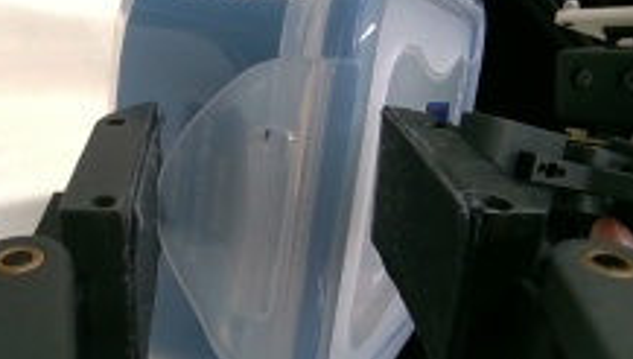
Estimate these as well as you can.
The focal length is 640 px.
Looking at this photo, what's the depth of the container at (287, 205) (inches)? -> 4.2in
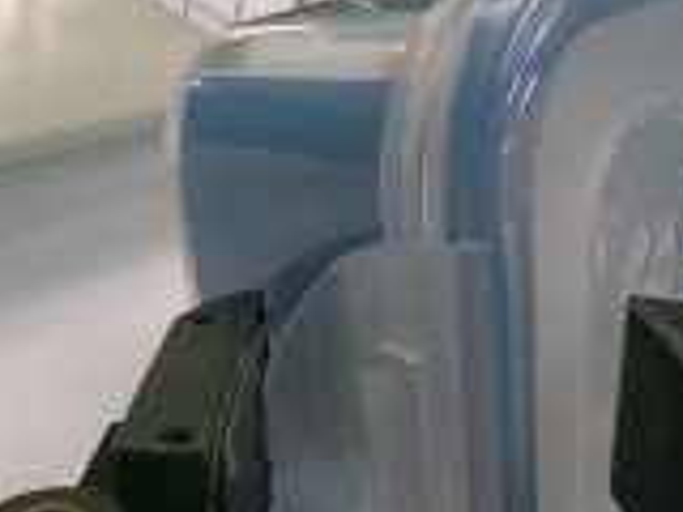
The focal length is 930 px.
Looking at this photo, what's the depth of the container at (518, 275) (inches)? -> 3.7in
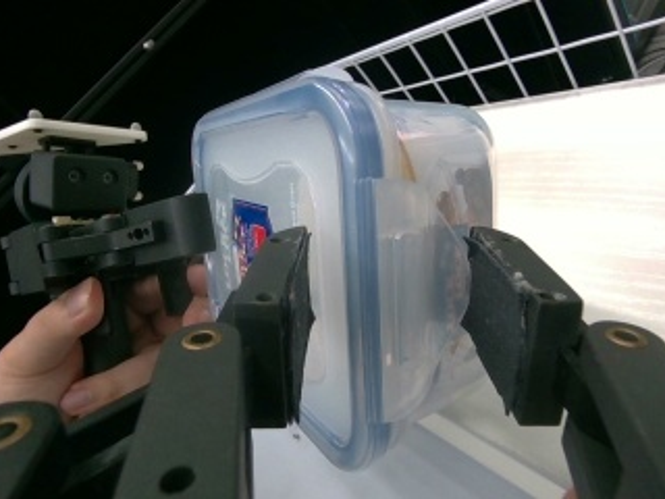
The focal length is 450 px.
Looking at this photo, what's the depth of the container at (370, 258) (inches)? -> 3.4in
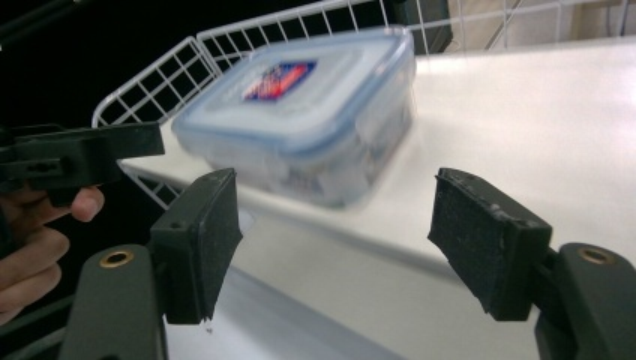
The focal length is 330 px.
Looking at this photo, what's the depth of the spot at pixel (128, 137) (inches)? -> 8.6in
